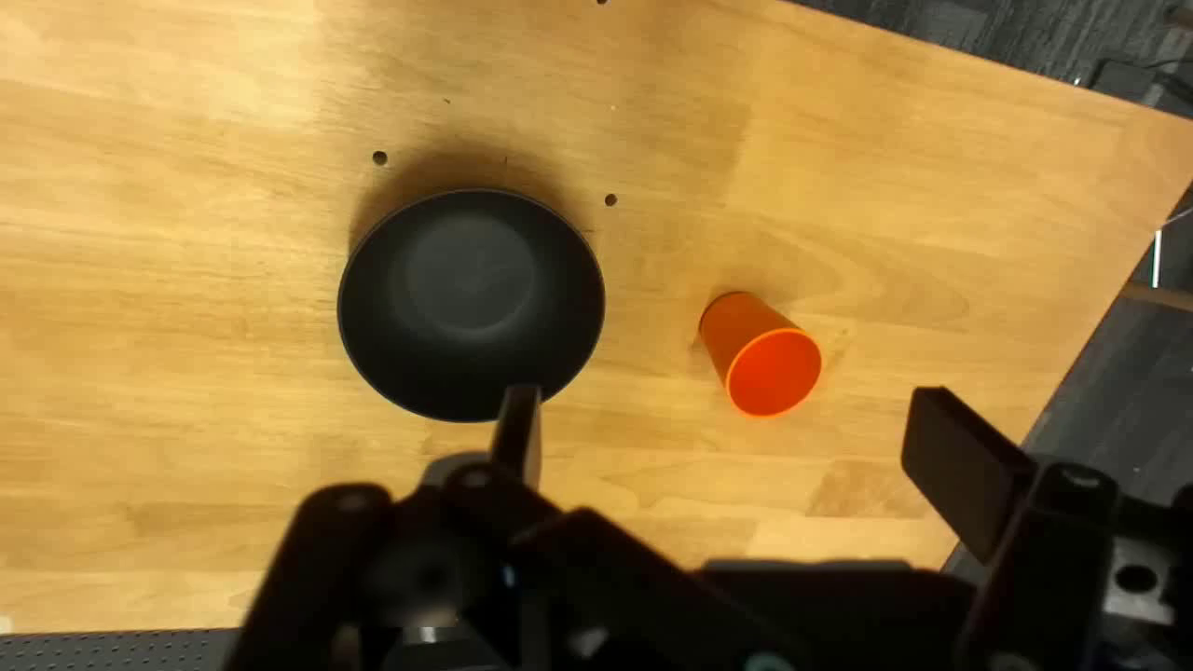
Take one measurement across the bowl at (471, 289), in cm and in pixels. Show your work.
Actual size ~ 17.6 cm
Edges: (348, 353), (593, 255)
Apparent size = sqrt((593 - 348)**2 + (353 - 255)**2) = 264 px
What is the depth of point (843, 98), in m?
0.499
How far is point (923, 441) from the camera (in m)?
0.153
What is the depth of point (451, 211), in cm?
46.7
